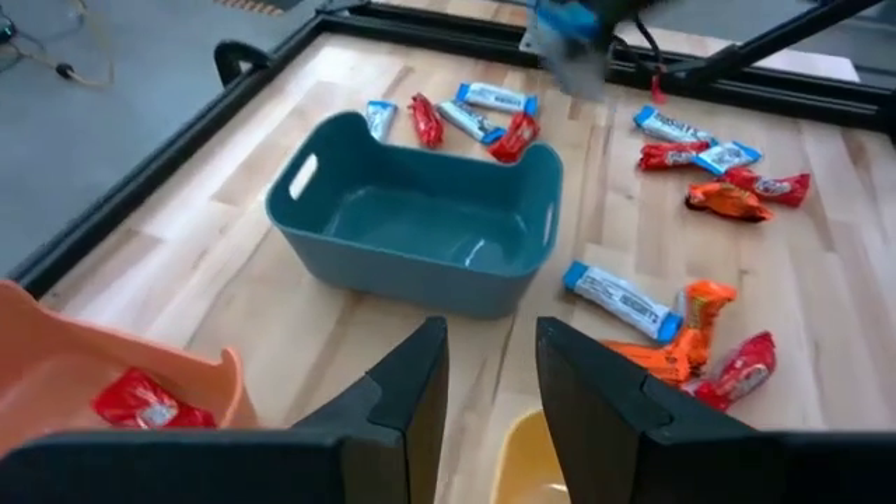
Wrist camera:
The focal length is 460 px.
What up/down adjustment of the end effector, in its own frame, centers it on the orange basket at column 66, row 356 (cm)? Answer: The up/down offset of the orange basket at column 66, row 356 from the tool axis, in the gripper frame, is 11.4 centimeters down.
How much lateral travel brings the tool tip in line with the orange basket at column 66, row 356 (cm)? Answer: I'd say 27.5 centimeters to the left.
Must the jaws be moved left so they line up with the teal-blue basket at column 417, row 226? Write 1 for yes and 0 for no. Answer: 1
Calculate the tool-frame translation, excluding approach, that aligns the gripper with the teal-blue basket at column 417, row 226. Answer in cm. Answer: Move the gripper 4.2 centimeters to the left and 5.8 centimeters down.
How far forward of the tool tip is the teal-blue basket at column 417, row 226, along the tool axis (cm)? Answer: Roughly 29.5 centimeters ahead of the tips.
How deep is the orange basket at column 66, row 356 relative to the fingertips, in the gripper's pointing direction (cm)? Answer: 16.8 centimeters ahead.
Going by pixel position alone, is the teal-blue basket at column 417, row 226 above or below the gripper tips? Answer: In the camera image, the teal-blue basket at column 417, row 226 is above the gripper tips.
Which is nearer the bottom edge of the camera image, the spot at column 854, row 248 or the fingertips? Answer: The fingertips are nearer the bottom of the camera image than the spot at column 854, row 248.
